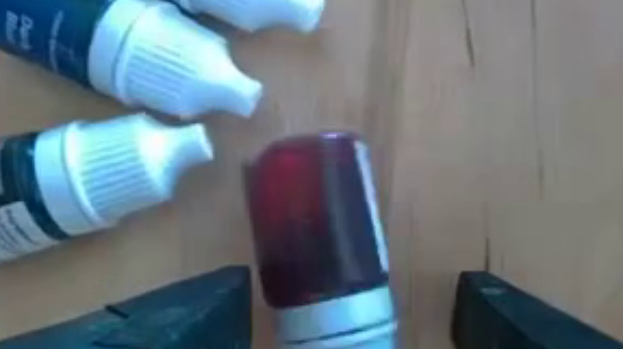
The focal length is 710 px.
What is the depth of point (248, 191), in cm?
10.6
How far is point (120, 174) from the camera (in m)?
0.106
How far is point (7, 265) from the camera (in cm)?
12.4
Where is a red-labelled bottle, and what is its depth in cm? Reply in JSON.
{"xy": [311, 187], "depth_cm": 10.0}
